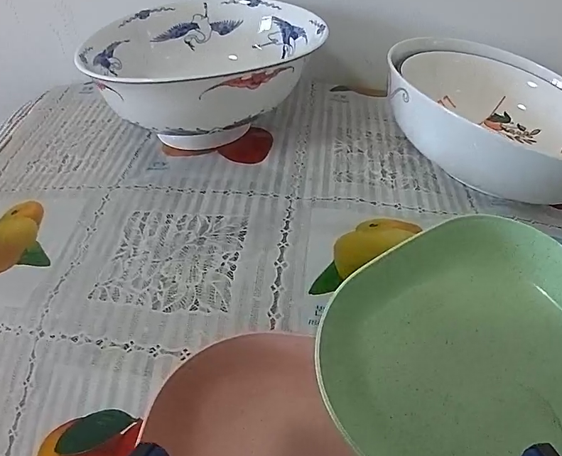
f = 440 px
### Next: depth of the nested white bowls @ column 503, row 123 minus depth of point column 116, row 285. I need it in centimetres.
12.1

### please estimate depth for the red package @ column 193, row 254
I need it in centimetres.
no red package in this image

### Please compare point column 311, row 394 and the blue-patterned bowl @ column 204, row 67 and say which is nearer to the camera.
point column 311, row 394

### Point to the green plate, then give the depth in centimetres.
column 496, row 393, 14.9 centimetres

